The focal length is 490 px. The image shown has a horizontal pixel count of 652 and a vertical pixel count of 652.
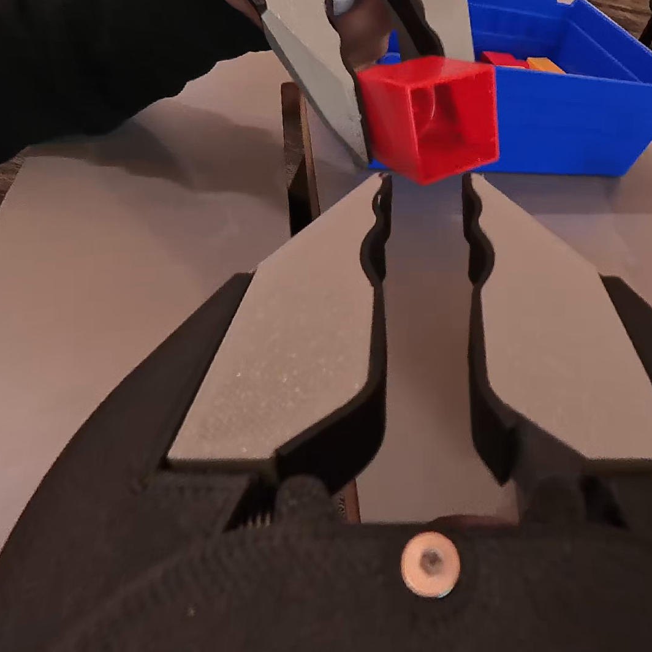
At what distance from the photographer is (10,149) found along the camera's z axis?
1.135 feet

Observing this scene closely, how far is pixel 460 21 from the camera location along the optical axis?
160mm

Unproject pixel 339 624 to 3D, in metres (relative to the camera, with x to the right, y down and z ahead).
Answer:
(0.002, 0.026, 0.053)

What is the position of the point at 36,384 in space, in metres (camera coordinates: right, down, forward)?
(-0.120, 0.020, 0.257)

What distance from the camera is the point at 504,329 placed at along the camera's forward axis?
0.080 m

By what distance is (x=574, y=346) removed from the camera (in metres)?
0.075

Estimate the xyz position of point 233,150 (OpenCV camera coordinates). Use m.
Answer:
(-0.065, -0.134, 0.371)

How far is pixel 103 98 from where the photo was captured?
33.0cm

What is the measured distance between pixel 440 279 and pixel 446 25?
17.7 cm

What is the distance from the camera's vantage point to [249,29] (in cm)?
27.5

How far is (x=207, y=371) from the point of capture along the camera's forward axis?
83 millimetres

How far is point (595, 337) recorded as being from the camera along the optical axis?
0.247 ft

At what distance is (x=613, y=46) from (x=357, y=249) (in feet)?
1.613

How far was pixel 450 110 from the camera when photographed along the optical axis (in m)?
0.147
